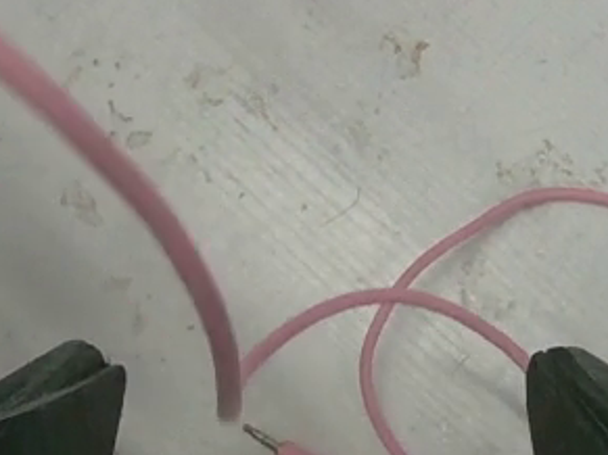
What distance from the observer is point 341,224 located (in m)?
0.325

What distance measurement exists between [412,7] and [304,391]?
5.81 inches

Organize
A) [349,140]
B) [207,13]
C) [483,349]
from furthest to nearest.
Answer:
1. [207,13]
2. [349,140]
3. [483,349]

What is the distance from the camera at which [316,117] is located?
0.337 m

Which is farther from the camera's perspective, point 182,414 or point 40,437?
point 182,414

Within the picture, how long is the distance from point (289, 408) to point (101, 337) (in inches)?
2.92

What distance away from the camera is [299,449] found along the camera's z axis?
307mm

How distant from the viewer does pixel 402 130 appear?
0.330 metres

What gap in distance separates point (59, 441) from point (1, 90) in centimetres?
26.8

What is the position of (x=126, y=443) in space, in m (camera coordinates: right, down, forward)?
(-0.062, 0.076, 0.319)

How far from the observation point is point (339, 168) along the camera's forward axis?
330 millimetres

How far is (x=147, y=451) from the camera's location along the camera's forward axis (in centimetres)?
31.7

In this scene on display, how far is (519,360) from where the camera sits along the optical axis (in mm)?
301

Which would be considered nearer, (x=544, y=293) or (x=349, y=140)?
(x=544, y=293)

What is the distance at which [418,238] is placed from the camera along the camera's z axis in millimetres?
319

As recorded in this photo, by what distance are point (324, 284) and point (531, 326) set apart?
0.239 feet

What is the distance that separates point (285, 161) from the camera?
335 mm

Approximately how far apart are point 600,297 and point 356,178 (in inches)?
3.73

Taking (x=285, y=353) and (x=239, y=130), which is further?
(x=239, y=130)

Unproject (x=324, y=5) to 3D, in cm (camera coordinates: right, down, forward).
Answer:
(0.8, -8.4, 34.7)

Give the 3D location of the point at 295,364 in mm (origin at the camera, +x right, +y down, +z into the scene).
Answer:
(-3, 48, 315)

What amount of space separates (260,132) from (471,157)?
0.257ft

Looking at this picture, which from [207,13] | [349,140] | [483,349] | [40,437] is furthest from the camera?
[207,13]
